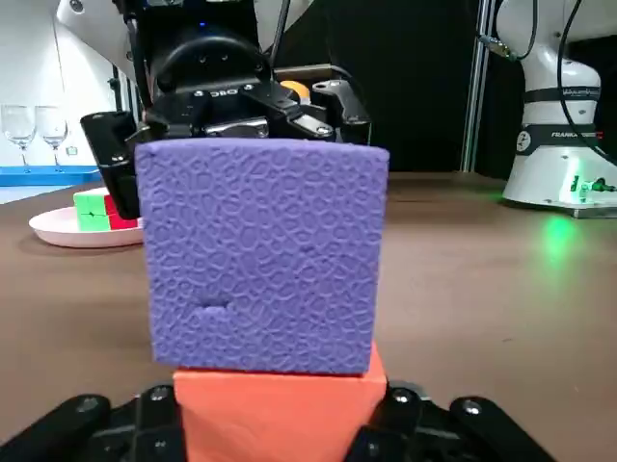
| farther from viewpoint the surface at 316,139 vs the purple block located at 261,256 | surface at 316,139 |
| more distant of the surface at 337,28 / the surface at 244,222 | surface at 337,28 |
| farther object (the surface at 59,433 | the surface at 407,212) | surface at 407,212 |
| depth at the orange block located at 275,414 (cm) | 10.3 |
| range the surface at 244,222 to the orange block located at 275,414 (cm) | 5.5 |
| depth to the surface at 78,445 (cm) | 9.3 |
